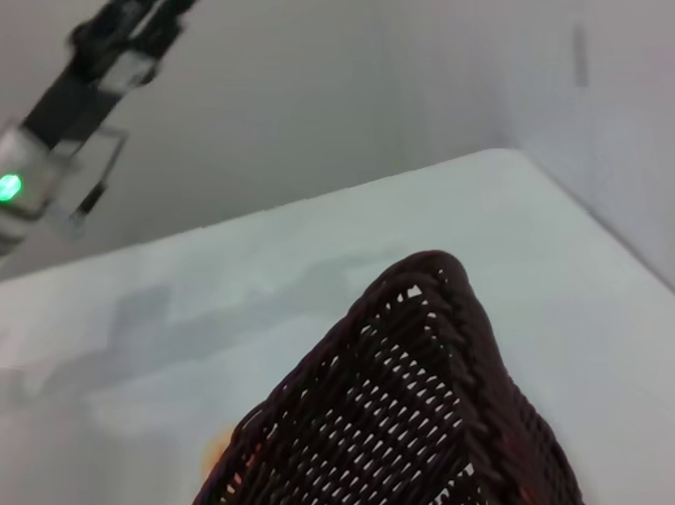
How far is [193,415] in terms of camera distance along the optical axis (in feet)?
1.90

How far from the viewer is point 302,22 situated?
0.94 meters

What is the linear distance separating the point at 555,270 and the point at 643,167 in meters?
0.12

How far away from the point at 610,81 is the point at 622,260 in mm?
142

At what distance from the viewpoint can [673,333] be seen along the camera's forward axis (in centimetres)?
52.8

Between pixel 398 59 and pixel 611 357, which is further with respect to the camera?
pixel 398 59

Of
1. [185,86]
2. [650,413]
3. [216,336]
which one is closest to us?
[650,413]

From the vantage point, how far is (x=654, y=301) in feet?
1.83

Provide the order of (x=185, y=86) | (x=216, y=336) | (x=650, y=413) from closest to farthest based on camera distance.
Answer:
1. (x=650, y=413)
2. (x=216, y=336)
3. (x=185, y=86)

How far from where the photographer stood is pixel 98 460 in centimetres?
56.1

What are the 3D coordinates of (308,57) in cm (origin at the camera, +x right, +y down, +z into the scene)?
(-3.5, -23.5, 96.4)

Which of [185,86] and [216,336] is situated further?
[185,86]

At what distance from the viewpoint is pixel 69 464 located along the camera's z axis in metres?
0.56

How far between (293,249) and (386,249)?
96 mm

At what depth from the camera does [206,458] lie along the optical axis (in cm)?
53.7

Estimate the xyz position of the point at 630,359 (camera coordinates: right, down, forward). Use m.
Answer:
(0.193, 0.071, 0.517)

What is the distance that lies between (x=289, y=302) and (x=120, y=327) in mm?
156

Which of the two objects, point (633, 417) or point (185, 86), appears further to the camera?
point (185, 86)

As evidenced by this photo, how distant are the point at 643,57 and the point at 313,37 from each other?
0.52m

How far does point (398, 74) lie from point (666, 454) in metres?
0.66

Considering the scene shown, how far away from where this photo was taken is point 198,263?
2.529 ft

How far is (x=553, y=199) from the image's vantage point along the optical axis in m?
0.72

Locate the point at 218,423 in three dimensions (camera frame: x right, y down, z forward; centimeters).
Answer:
(-8.5, 12.3, 56.5)
